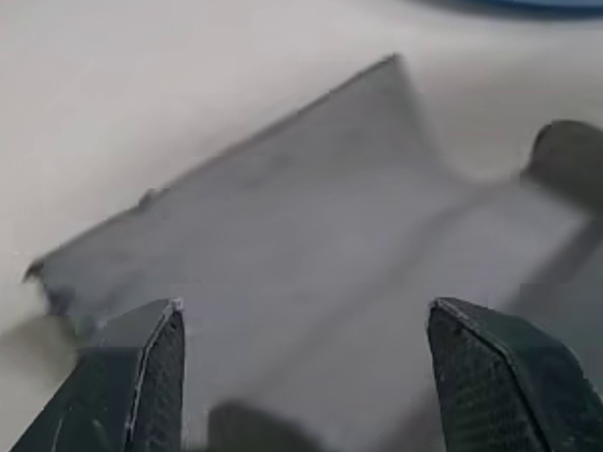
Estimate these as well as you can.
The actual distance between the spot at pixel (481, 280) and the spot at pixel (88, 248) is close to 10.7 cm.
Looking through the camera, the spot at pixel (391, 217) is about 24.8 cm away.
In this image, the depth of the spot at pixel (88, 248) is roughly 20.1 cm.
